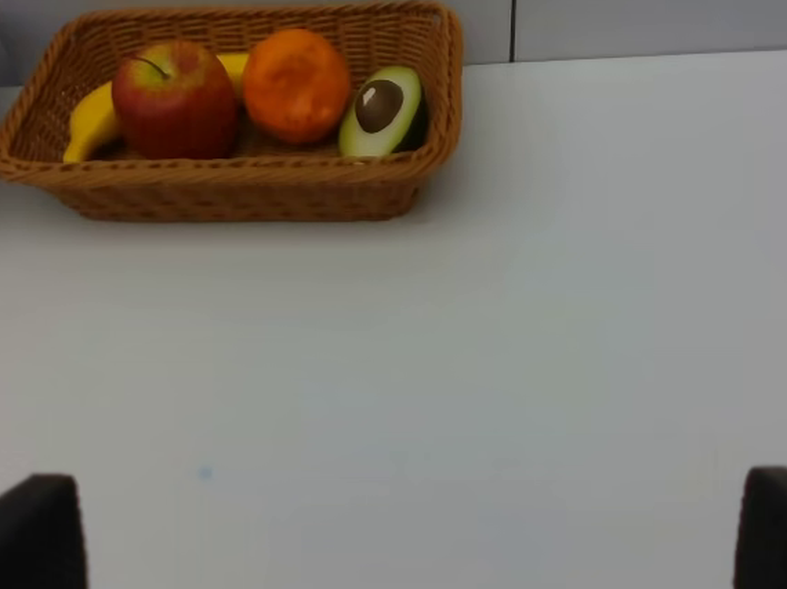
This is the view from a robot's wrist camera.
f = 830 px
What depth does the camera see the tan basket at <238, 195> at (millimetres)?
about 521 mm
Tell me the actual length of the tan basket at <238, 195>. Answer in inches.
about 12 in
